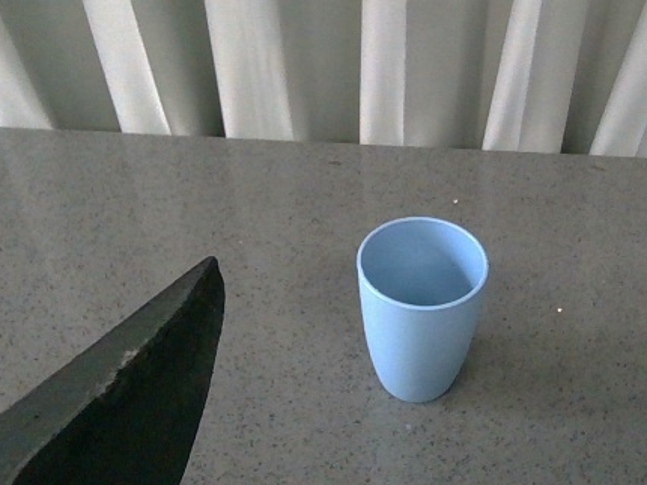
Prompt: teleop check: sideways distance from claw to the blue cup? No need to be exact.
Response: left by 4 millimetres

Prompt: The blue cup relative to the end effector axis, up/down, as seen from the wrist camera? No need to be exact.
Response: down by 169 millimetres

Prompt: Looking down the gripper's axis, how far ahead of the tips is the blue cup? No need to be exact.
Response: roughly 163 millimetres

